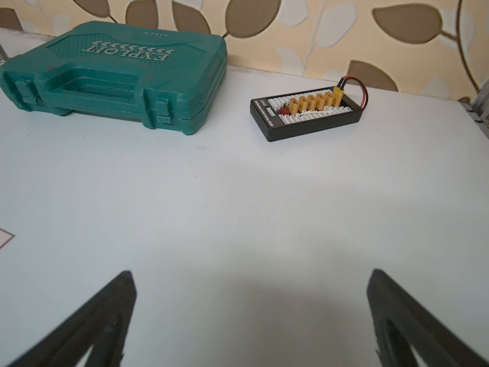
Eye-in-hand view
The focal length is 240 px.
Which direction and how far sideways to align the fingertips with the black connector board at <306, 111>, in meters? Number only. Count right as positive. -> 0.076
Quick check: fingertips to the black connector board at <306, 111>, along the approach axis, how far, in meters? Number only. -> 0.242
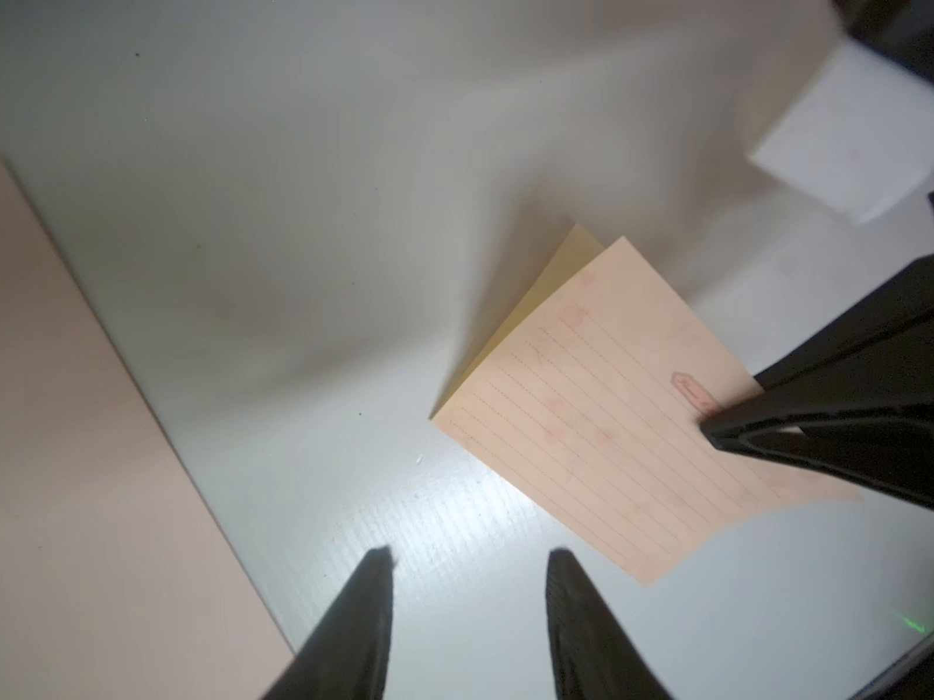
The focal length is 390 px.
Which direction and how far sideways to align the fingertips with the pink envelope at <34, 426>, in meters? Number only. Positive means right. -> -0.151
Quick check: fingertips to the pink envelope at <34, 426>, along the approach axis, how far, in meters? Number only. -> 0.047
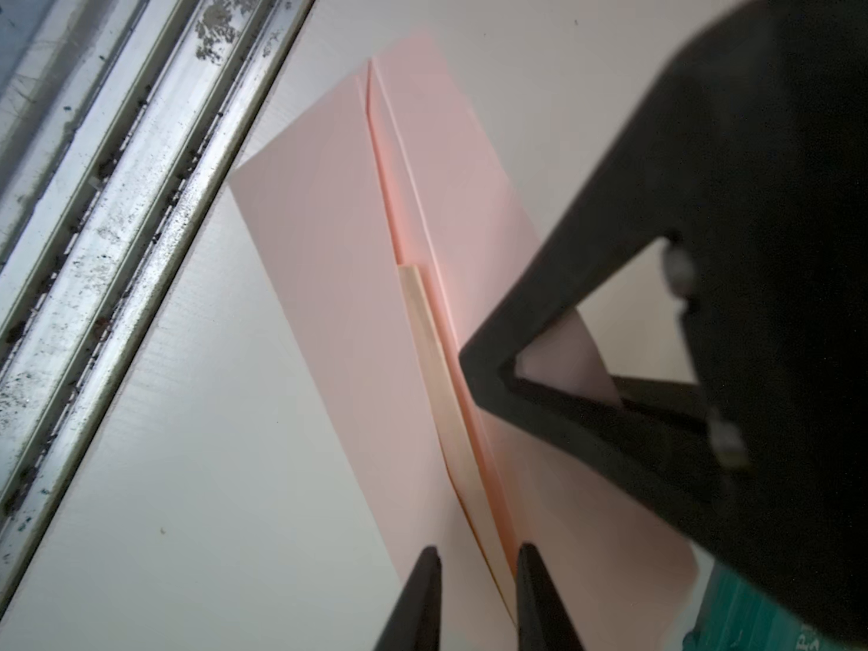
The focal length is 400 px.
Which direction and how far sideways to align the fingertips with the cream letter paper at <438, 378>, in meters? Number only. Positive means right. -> -0.011
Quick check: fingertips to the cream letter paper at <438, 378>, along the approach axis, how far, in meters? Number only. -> 0.038
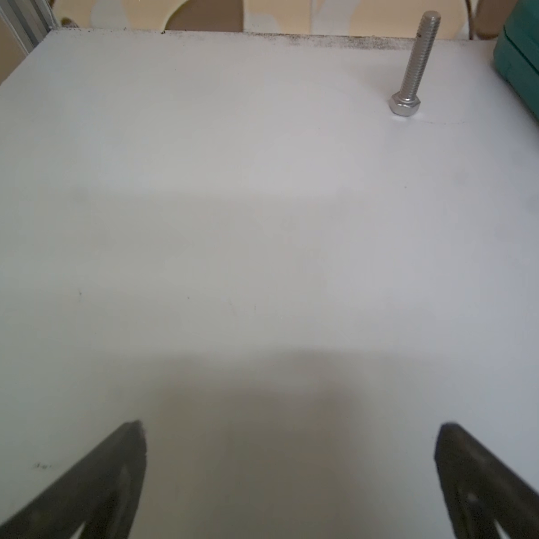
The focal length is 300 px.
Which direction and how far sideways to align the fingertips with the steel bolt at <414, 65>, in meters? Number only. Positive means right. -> 0.095
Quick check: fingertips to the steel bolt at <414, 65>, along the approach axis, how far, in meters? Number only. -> 0.209
